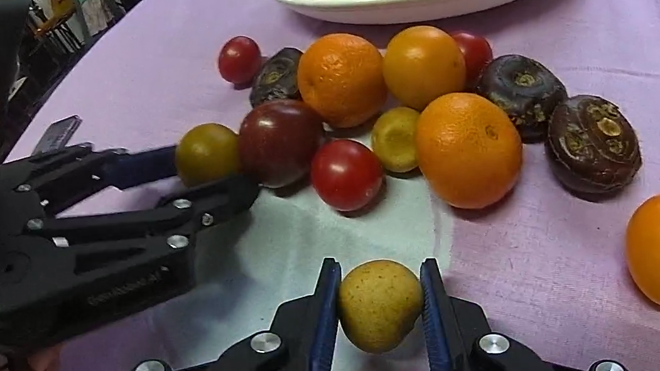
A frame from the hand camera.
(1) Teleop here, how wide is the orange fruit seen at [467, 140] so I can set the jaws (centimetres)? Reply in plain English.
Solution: To grasp the orange fruit seen at [467, 140], the gripper must open about 3.8 cm.
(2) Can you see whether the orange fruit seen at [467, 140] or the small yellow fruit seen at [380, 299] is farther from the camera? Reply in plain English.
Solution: Between the orange fruit seen at [467, 140] and the small yellow fruit seen at [380, 299], the more distant from the lens is the orange fruit.
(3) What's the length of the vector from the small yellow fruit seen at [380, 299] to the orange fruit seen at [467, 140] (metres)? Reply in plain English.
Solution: The 3D distance between the small yellow fruit seen at [380, 299] and the orange fruit seen at [467, 140] comes to 0.060 m.
